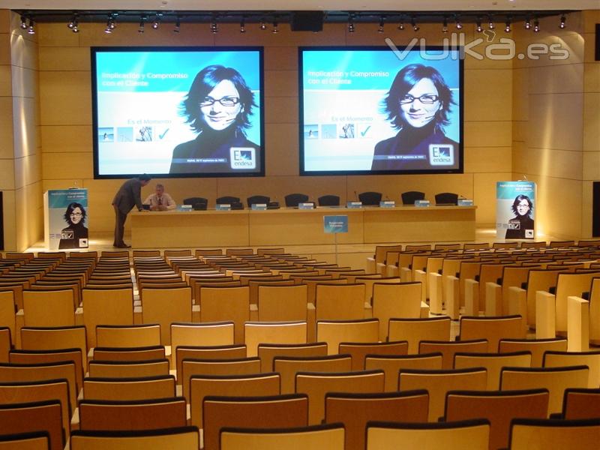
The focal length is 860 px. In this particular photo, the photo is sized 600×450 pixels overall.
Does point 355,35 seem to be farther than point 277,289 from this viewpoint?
Yes

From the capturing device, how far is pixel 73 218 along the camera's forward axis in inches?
625

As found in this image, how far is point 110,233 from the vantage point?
19031 mm

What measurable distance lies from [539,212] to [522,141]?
190 cm

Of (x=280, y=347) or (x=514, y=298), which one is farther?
(x=514, y=298)

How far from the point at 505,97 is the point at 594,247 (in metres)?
7.57

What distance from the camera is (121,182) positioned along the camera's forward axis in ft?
61.9

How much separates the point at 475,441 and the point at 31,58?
16.6 metres

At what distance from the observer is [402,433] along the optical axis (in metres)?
3.16

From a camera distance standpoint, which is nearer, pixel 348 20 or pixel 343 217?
pixel 343 217

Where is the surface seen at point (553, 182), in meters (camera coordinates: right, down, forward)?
(5.28, -0.88, 17.84)

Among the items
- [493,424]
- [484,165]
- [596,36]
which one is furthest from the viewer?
[484,165]

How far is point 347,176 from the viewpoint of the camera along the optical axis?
19.4 m

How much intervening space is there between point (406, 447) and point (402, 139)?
15.9m

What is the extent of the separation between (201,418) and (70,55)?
15614mm

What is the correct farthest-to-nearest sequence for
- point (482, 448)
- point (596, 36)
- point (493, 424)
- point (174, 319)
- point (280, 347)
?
1. point (596, 36)
2. point (174, 319)
3. point (280, 347)
4. point (493, 424)
5. point (482, 448)

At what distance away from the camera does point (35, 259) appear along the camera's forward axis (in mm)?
13000

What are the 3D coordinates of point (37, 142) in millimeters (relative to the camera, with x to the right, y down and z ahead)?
(-5639, -1783, 18406)

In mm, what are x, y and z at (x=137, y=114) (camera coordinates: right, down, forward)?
(-3451, -2351, 18188)

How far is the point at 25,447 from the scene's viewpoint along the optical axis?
3.11 m

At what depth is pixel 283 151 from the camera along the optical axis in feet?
63.4

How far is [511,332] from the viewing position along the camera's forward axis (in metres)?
6.50

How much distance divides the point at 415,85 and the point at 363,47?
140cm
